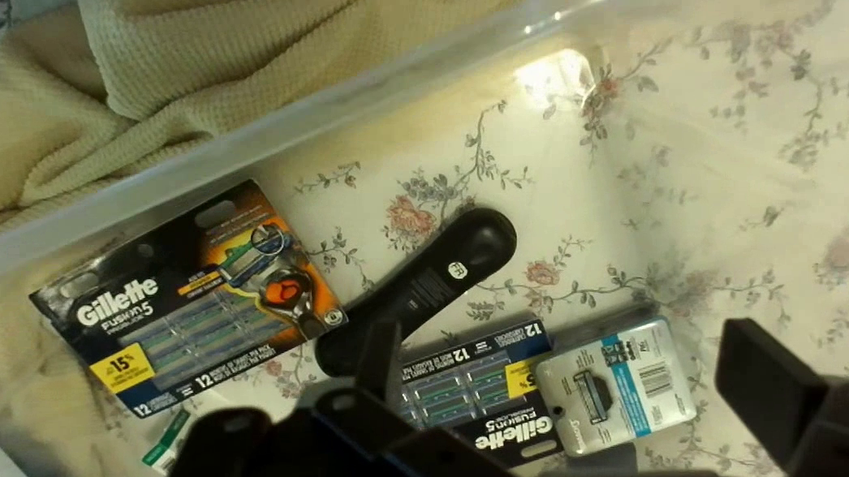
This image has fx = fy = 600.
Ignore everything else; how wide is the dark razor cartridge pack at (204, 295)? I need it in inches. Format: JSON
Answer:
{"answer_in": 5.2}
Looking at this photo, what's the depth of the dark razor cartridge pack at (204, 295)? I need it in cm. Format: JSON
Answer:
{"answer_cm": 45.2}
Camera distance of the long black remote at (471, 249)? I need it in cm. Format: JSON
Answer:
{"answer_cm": 43.5}
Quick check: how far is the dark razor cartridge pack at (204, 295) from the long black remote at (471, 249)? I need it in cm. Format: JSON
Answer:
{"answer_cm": 20.5}
